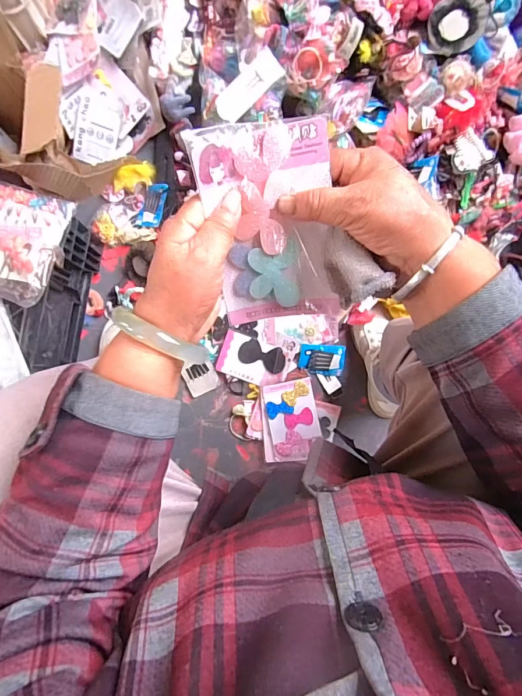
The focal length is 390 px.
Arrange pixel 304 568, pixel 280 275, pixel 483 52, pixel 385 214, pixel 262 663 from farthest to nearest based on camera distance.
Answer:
pixel 483 52
pixel 280 275
pixel 385 214
pixel 304 568
pixel 262 663

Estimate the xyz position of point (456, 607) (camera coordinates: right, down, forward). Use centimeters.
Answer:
(8.7, 11.5, 17.5)

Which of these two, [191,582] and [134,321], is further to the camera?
[134,321]

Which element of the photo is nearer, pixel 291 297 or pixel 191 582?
pixel 191 582

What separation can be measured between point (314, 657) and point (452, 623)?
6.3 cm

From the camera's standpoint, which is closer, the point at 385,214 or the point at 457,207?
the point at 385,214

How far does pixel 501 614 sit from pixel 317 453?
234 mm

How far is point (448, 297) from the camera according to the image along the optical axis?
258mm

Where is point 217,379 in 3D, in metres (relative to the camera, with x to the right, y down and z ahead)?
(-0.087, 0.064, 0.784)

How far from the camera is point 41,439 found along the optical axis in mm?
254

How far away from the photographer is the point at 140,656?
20.1 cm

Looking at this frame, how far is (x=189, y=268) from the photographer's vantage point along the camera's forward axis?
0.820ft

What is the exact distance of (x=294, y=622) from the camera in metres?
0.19

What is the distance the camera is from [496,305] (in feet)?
0.81

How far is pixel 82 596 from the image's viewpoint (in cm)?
25.0

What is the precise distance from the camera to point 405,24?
711mm

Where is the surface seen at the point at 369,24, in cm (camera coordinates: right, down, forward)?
(18.7, -55.6, 67.4)

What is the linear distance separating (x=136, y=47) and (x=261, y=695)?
977 millimetres

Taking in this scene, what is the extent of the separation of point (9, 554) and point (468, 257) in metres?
0.34

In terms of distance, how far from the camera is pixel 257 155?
265mm

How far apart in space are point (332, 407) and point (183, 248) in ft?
1.95

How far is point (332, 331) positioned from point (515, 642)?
2.033 feet

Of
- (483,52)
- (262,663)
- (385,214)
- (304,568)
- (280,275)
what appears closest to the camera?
(262,663)
